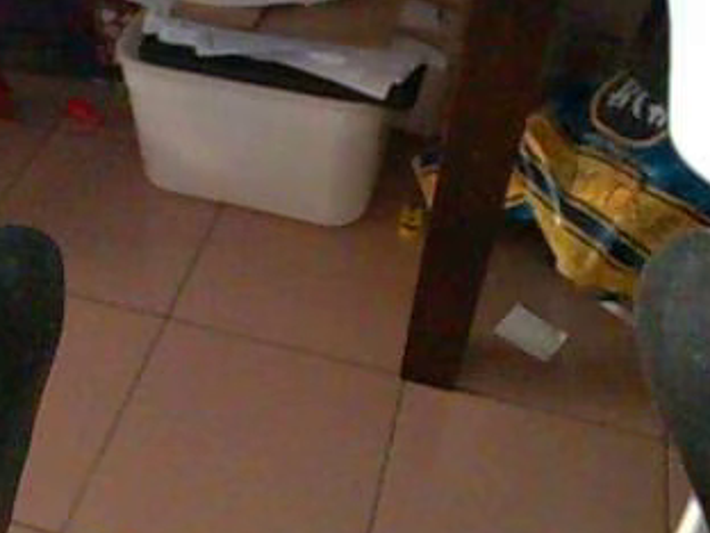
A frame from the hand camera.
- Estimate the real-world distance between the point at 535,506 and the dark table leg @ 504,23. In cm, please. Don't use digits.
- Forty-seven centimetres.
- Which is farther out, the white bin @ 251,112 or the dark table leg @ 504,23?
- The white bin.
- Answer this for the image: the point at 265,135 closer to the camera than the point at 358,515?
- No.
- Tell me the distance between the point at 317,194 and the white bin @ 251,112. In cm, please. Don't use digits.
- Thirteen centimetres.
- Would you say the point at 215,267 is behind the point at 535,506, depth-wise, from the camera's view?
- Yes.
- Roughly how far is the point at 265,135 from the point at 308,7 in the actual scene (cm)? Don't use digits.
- Fifteen centimetres.
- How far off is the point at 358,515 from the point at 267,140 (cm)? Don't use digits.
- Forty-two centimetres.
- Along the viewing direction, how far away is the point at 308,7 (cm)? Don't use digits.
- One hundred two centimetres.
